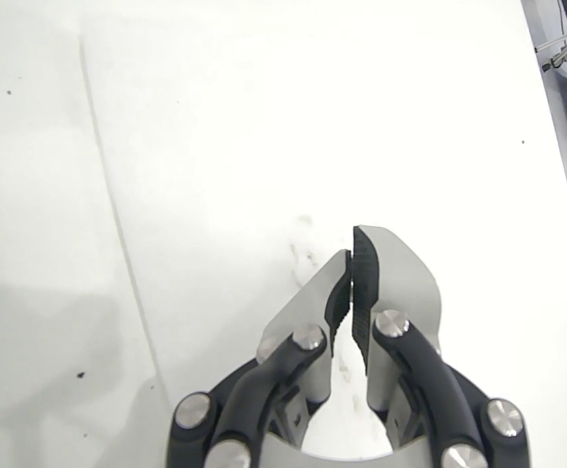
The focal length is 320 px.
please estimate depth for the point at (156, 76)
Estimated at 5 inches.
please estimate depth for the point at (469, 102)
Estimated at 9 inches.
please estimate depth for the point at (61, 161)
Estimated at 5 inches.
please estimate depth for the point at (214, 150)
Estimated at 6 inches.
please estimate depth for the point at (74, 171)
Estimated at 5 inches.
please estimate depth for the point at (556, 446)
Estimated at 9 inches.
